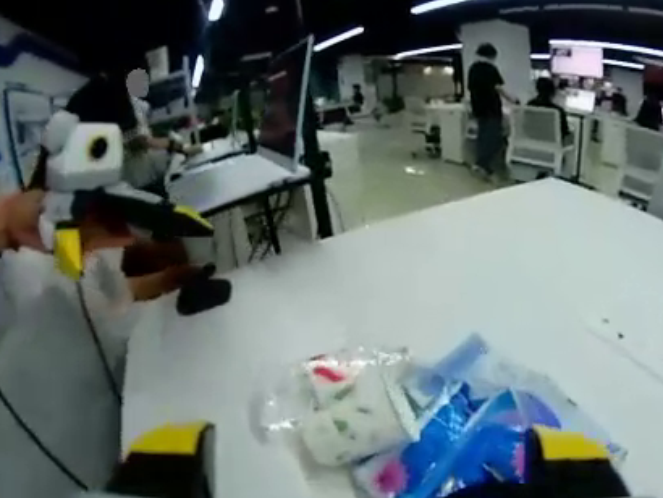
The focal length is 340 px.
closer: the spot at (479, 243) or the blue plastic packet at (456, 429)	the blue plastic packet at (456, 429)
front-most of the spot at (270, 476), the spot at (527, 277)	the spot at (270, 476)
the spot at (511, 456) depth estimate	20.2 centimeters
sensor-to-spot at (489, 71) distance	279.0 centimeters
